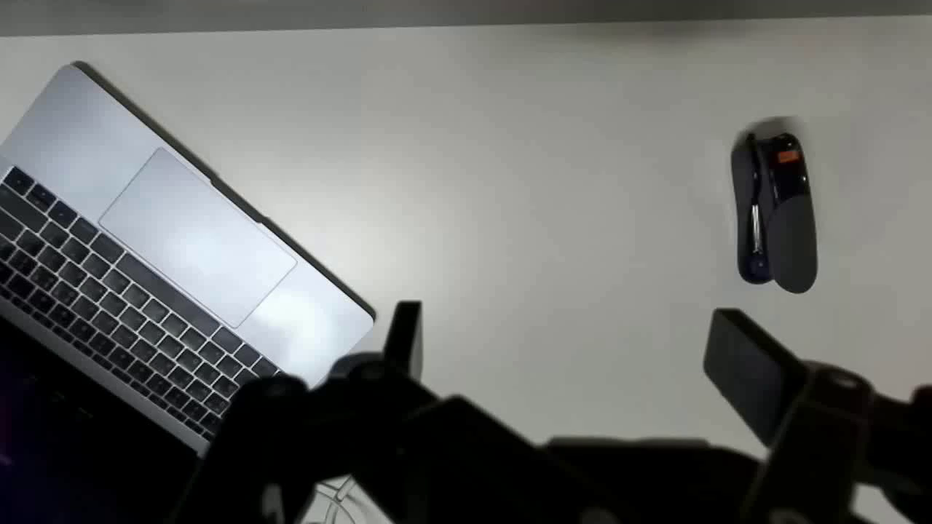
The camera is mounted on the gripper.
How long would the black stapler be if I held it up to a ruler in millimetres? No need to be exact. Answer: 137 mm
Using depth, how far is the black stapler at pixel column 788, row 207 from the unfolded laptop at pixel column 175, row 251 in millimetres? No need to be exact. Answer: 486 mm
